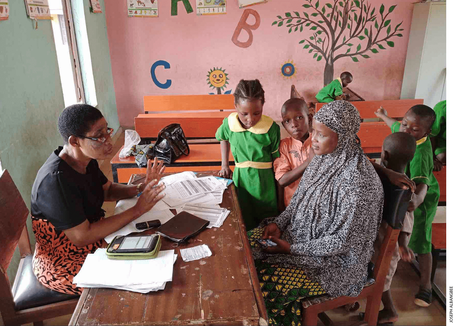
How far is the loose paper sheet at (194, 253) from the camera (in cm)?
135.8
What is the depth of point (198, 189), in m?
1.938
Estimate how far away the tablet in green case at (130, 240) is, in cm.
130.3
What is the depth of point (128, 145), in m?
3.324
